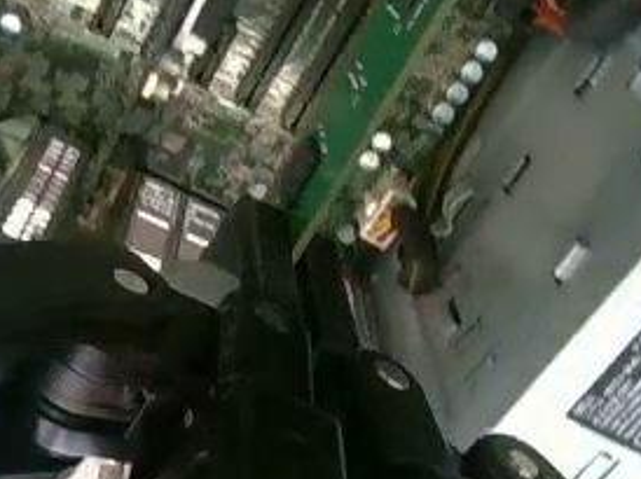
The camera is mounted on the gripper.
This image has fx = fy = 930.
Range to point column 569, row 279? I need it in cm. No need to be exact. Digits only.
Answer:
26
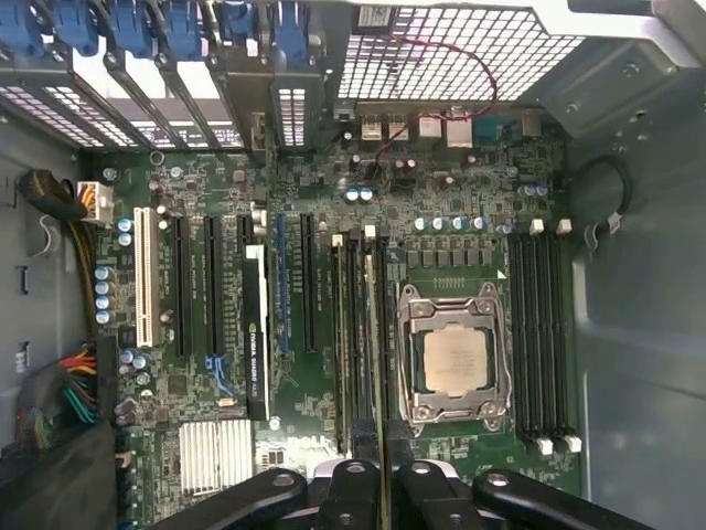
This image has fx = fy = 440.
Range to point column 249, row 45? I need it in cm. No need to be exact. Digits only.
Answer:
18
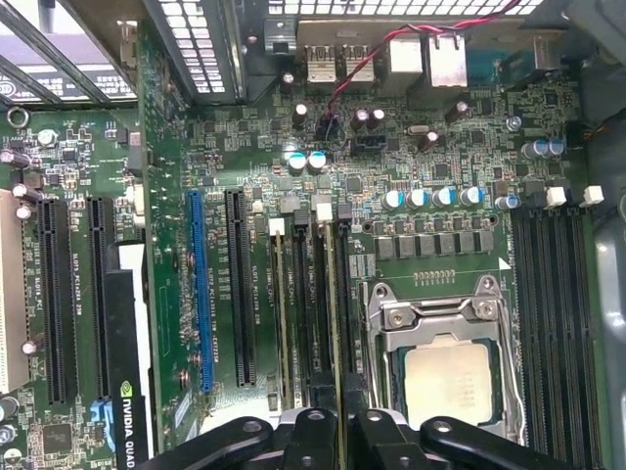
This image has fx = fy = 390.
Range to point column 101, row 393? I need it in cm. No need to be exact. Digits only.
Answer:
17
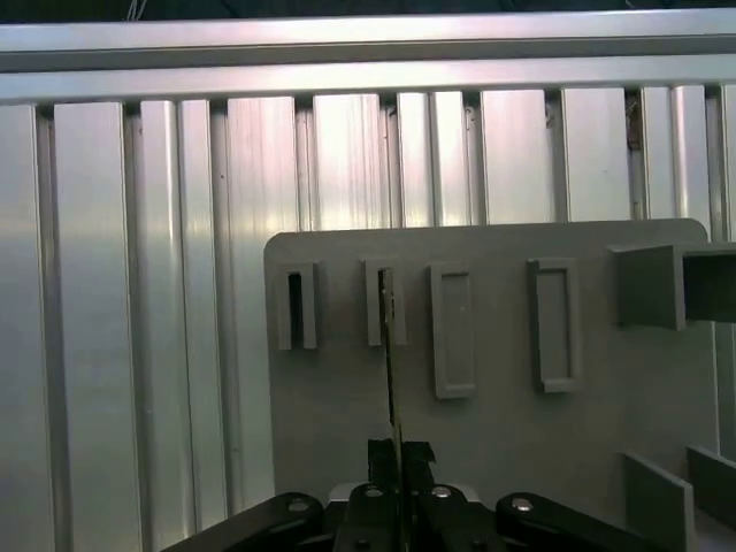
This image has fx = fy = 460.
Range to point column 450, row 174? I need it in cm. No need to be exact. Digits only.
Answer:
22
